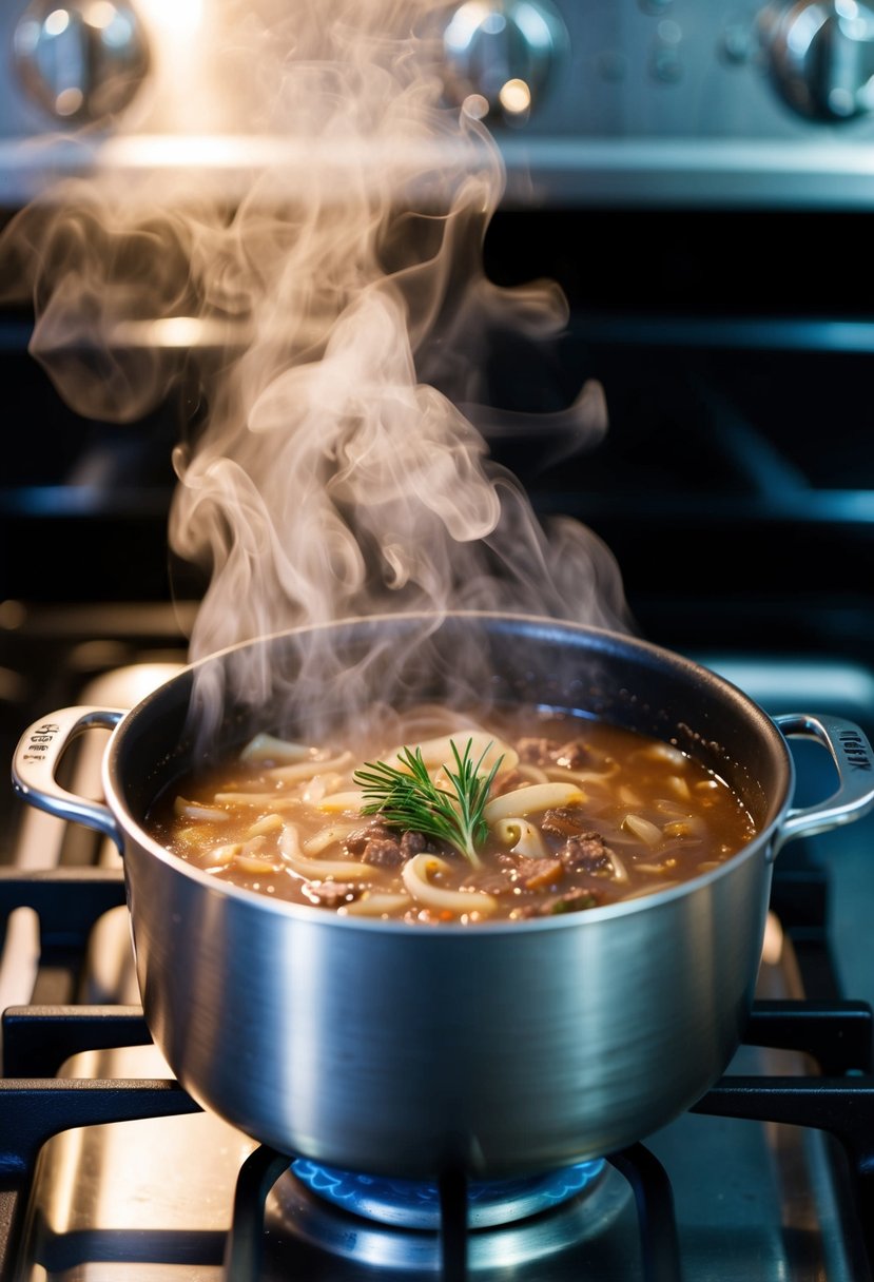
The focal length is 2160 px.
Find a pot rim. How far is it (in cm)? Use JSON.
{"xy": [446, 928], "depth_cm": 60.0}
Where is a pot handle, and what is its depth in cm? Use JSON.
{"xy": [46, 761], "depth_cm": 70.7}
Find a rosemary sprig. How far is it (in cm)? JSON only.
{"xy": [432, 800], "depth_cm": 78.1}
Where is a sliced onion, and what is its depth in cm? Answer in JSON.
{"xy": [532, 800], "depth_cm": 80.3}
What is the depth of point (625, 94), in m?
0.913
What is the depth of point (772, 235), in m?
0.989
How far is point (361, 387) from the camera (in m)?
0.970
